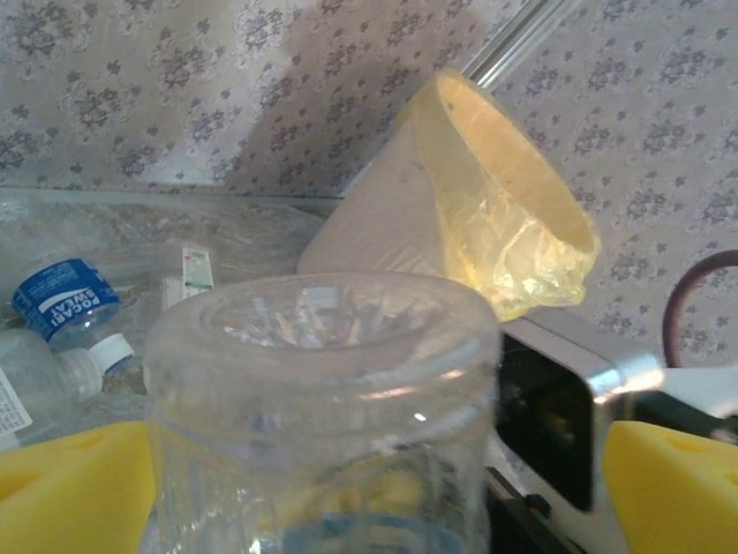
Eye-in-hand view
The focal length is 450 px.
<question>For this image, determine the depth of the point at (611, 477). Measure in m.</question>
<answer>0.090 m, roughly.</answer>
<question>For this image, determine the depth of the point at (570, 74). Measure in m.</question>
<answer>0.638 m, roughly.</answer>
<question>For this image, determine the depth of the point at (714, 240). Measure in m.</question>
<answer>0.558 m, roughly.</answer>
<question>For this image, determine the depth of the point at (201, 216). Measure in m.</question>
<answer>0.567 m, roughly.</answer>
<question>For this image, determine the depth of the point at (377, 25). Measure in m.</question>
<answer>0.521 m, roughly.</answer>
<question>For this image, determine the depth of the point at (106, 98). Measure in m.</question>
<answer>0.419 m, roughly.</answer>
